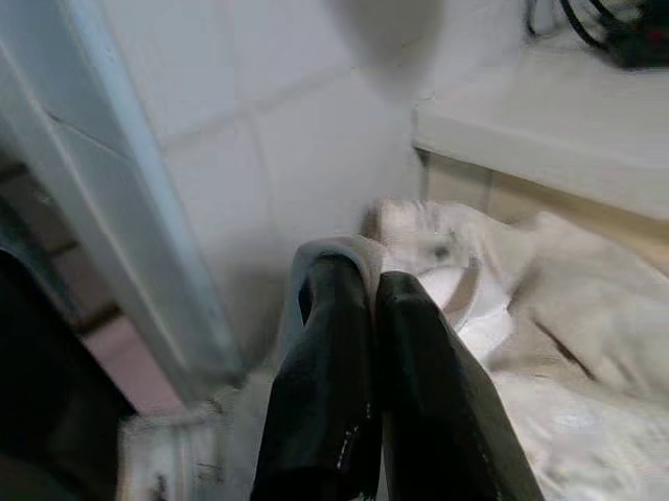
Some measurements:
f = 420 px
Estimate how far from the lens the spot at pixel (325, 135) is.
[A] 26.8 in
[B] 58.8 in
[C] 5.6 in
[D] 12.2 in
D
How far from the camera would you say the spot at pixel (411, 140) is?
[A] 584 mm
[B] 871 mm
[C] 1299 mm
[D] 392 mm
D
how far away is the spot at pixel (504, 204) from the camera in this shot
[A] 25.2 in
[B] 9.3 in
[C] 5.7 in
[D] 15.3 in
D
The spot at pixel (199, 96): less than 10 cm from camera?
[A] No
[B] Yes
A
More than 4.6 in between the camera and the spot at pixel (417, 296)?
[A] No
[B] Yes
A
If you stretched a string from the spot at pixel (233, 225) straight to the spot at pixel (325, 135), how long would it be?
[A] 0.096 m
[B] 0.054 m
A
